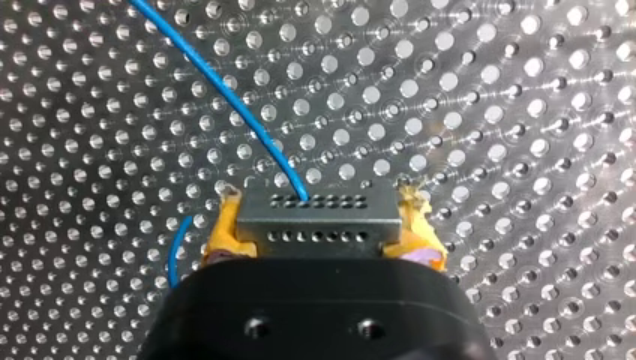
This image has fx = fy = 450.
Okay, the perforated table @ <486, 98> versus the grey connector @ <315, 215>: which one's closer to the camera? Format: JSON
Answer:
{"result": "grey connector"}
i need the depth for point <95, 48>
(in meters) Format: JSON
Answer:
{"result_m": 0.27}
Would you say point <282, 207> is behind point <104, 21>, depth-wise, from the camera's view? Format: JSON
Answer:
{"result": false}
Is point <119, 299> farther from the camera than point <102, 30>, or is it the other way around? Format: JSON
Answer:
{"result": "point <119, 299>"}
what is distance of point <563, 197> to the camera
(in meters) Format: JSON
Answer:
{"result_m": 0.23}
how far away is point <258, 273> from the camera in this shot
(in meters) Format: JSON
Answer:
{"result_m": 0.09}
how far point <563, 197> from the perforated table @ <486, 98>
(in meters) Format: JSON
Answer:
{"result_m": 0.06}
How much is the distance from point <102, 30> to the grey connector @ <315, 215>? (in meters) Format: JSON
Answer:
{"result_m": 0.22}
